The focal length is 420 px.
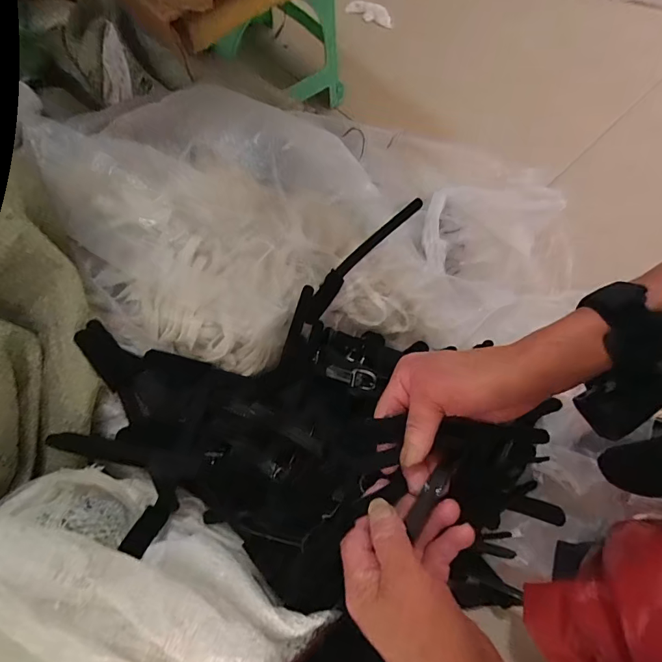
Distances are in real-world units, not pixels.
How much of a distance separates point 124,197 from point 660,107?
34.46 inches

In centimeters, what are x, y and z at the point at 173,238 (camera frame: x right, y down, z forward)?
(-13.0, -7.7, 34.7)

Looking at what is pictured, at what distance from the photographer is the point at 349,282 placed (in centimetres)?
39.5

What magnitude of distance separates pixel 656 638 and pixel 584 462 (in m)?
0.177

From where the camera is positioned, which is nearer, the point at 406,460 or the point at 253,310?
the point at 406,460

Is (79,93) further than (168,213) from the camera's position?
Yes

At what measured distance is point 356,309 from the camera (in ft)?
1.314

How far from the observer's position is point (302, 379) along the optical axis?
1.156 ft

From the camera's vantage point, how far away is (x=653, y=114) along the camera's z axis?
731 millimetres

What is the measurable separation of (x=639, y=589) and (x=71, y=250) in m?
0.475

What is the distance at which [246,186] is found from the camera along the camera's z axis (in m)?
0.357

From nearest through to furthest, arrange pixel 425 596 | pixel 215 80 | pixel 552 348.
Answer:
pixel 425 596 → pixel 552 348 → pixel 215 80

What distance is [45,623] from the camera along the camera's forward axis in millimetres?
205

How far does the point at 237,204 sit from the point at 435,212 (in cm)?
23.0

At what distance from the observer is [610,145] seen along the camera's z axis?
747 millimetres

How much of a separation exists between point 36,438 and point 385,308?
29.8 centimetres

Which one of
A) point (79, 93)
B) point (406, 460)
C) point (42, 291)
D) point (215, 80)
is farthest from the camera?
point (79, 93)

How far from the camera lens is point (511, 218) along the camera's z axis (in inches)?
19.66

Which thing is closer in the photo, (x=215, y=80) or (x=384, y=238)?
(x=384, y=238)

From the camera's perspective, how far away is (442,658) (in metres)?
0.193

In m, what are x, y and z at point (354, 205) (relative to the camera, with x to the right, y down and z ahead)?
(0.020, -0.110, 0.367)

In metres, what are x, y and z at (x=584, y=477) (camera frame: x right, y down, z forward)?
(0.229, 0.132, 0.380)

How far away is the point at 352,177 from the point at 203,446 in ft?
0.842
